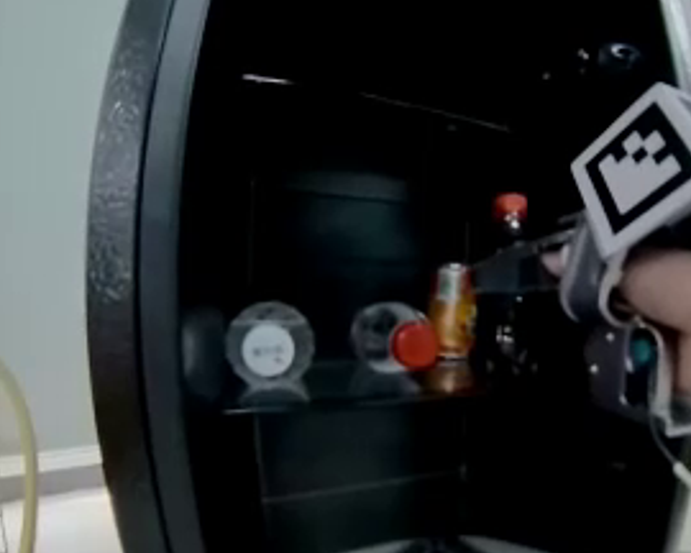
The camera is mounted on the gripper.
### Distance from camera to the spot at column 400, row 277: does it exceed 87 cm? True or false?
false

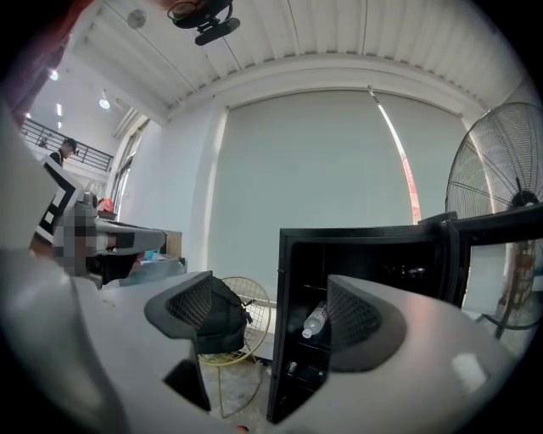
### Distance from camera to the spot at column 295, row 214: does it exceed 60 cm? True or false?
true

